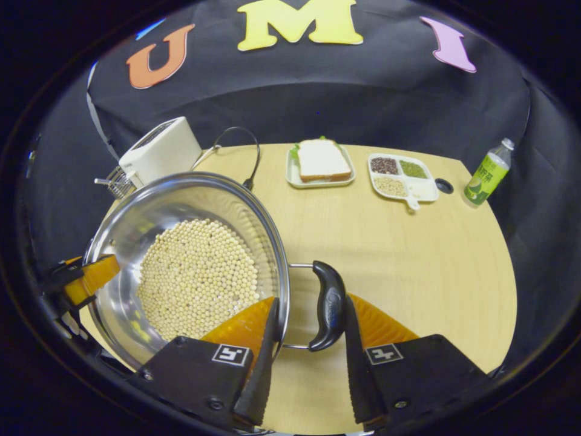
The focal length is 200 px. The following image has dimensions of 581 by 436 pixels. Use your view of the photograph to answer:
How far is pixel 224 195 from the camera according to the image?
0.660ft

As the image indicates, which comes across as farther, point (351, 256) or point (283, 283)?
point (351, 256)

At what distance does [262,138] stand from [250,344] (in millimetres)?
662

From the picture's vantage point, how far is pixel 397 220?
0.335 m

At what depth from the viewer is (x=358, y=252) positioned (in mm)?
307

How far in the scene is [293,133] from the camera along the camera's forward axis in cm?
58.7

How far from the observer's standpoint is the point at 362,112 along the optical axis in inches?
19.35

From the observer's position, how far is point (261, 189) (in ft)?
1.383

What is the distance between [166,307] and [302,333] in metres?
0.192

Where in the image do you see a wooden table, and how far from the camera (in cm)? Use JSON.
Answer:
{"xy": [401, 254], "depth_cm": 29.2}

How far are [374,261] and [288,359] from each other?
22.3cm

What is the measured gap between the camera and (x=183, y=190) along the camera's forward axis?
21.5cm

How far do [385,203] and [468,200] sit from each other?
23.4 cm

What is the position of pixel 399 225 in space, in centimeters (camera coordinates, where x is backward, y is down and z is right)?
(-32.7, 1.6, 20.7)

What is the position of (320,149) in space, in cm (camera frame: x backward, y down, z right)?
(-42.6, -18.4, 6.8)

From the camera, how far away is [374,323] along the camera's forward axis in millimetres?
91

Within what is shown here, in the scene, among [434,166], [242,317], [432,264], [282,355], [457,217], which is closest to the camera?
[242,317]

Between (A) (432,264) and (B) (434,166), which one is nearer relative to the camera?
(A) (432,264)
